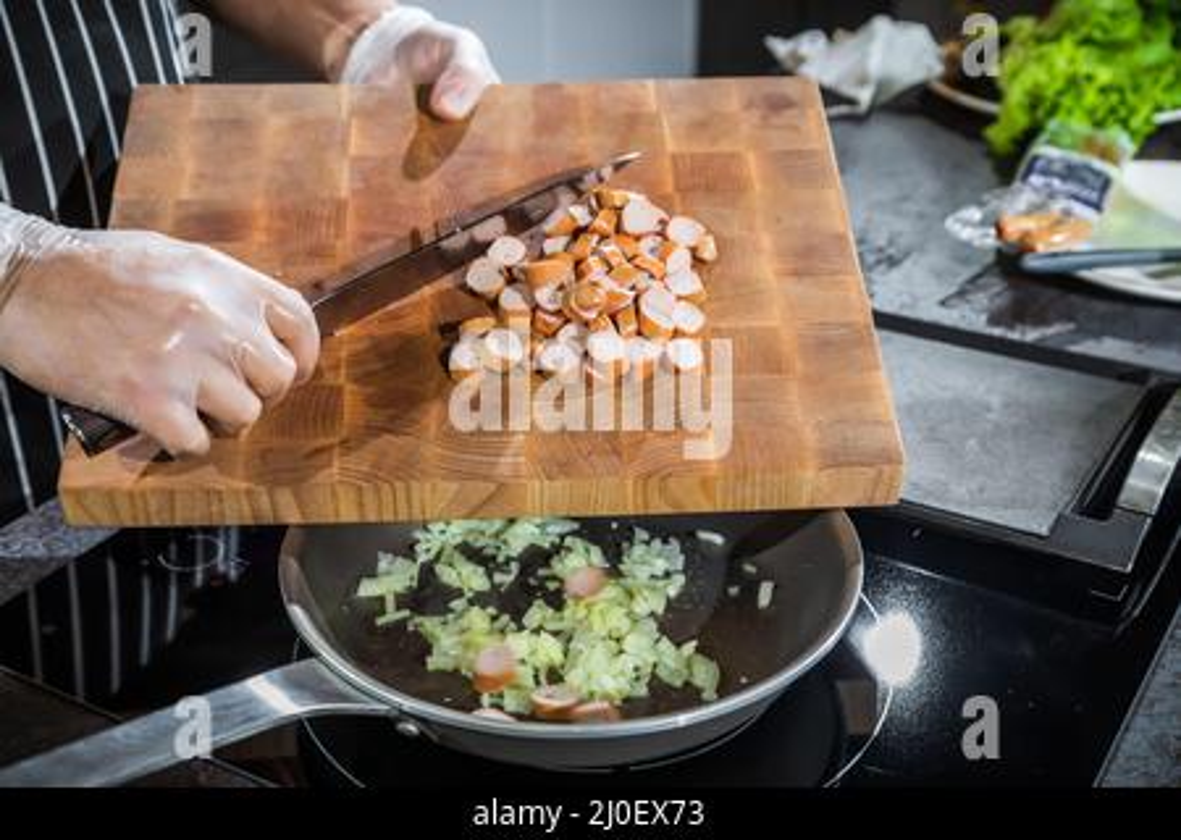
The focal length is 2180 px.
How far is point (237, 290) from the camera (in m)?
1.020
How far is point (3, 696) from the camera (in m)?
1.031
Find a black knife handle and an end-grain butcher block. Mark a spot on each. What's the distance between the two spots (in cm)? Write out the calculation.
Black knife handle: pixel (93, 429), depth ≈ 100.9 cm
End-grain butcher block: pixel (408, 371), depth ≈ 106.6 cm
Offset in the image plane ≈ 14.3 cm
Depth offset = 106.6 - 100.9 = 5.7 cm
Straight-line distance = sqrt(offset in the image plane^2 + depth offset^2) = sqrt(14.3^2 + 5.7^2) = 15.4 cm
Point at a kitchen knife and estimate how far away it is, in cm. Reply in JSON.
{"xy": [402, 269], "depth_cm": 108.8}
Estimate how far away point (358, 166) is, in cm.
118.4
